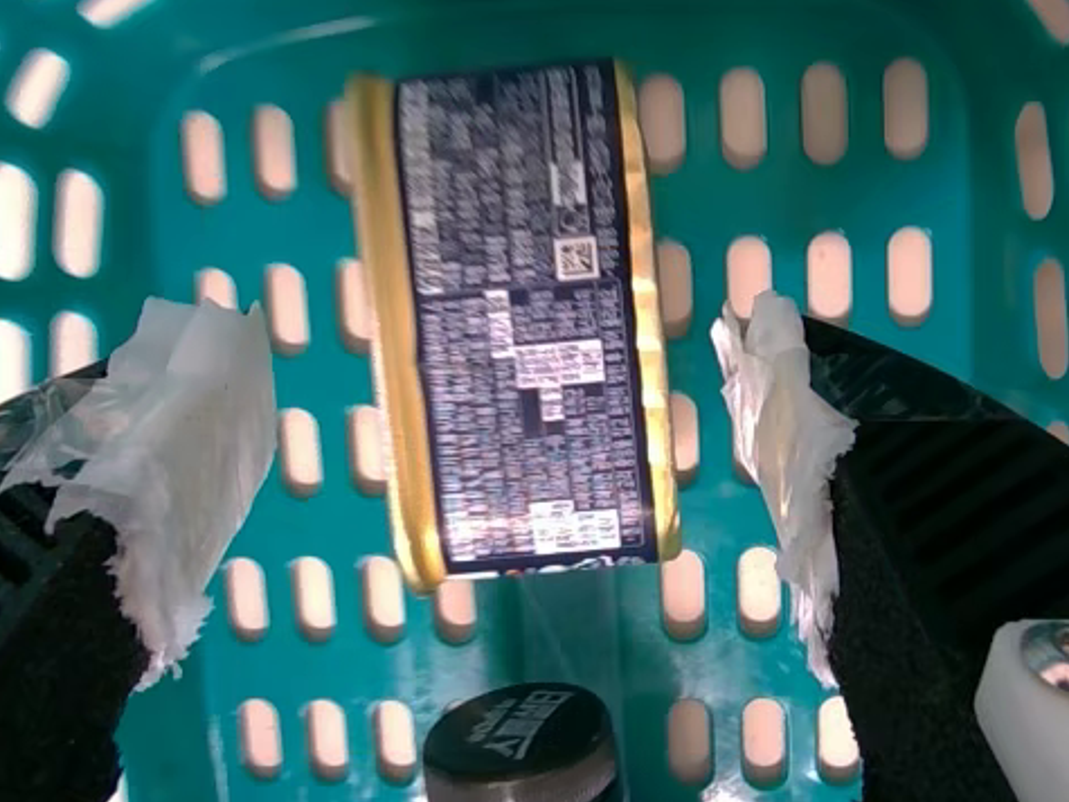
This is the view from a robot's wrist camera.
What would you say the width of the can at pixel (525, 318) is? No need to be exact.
5 centimeters
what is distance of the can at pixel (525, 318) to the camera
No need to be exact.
15 centimeters
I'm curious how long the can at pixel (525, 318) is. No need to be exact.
9 centimeters
